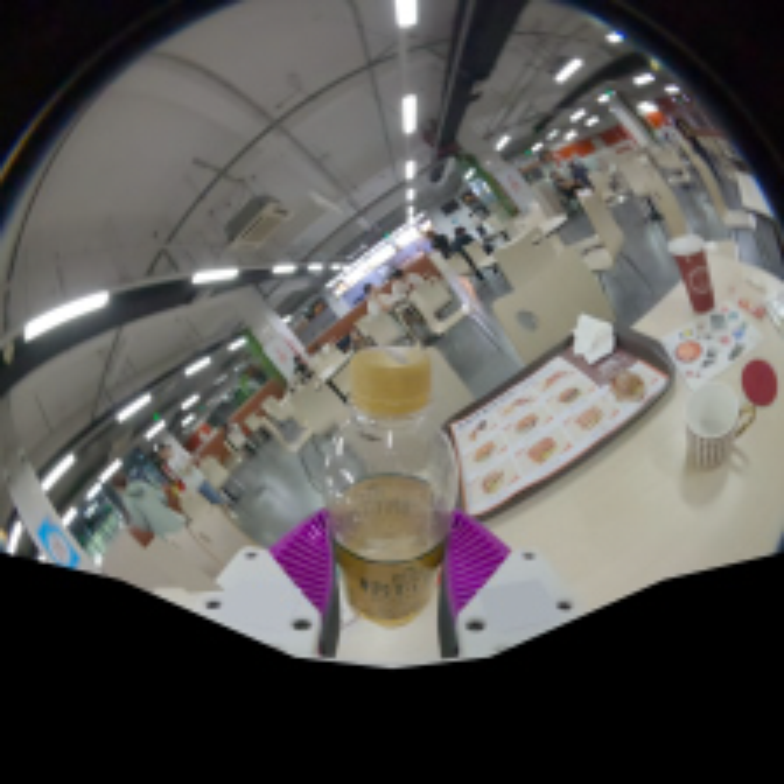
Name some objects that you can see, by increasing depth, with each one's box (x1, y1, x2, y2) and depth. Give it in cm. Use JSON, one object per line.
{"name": "brown serving tray", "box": [444, 326, 676, 522], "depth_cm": 35.4}
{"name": "crumpled white napkin", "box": [574, 315, 616, 364], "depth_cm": 46.5}
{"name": "beige chair", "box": [494, 248, 616, 364], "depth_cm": 68.9}
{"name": "beige chair", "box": [427, 346, 472, 424], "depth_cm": 78.2}
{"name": "beige chair", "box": [581, 196, 651, 290], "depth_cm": 128.8}
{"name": "beige chair", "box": [497, 231, 560, 290], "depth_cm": 143.1}
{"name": "beige chair", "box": [290, 382, 350, 438], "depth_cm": 241.8}
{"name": "beige chair", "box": [357, 312, 410, 346], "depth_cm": 389.0}

